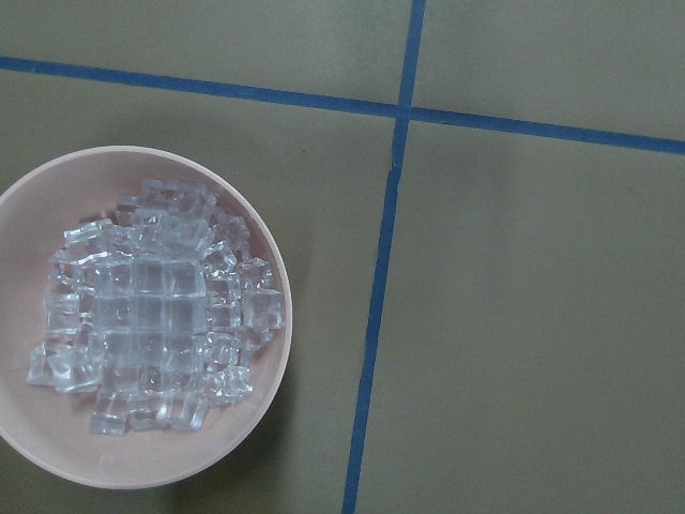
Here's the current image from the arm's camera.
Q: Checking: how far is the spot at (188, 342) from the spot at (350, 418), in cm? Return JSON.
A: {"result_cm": 13.9}
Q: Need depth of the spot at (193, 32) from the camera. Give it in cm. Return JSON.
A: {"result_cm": 38.2}
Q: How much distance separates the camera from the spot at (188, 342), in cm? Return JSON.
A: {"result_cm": 32.8}
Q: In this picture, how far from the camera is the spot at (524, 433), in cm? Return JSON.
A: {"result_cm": 37.9}
